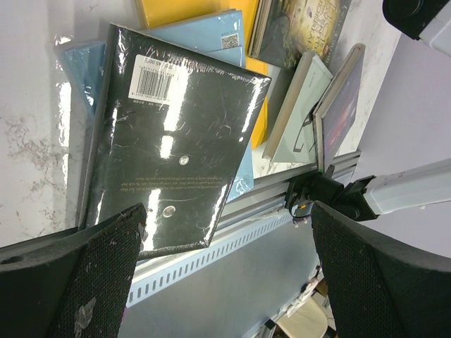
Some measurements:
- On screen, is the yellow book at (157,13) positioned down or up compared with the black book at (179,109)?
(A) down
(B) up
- B
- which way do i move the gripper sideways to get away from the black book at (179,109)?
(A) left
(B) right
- B
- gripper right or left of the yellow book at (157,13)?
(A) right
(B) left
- A
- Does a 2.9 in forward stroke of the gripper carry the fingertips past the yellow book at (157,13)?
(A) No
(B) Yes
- A
